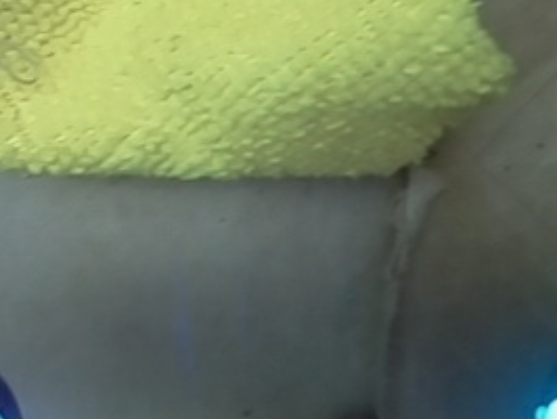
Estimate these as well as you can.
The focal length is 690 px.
**what is the distance from camera to the point at (176, 288) minus the distance to the point at (413, 97)**
4.4 cm.

**Find the depth of the point at (65, 107).**
9.2 cm.

**Which has the lower depth value, the point at (254, 221) or the point at (447, 36)?**
The point at (447, 36).

**So how far away from us is the point at (231, 417) in this picture?**
13.2 cm.

**the depth at the point at (386, 57)?**
7.9 cm.

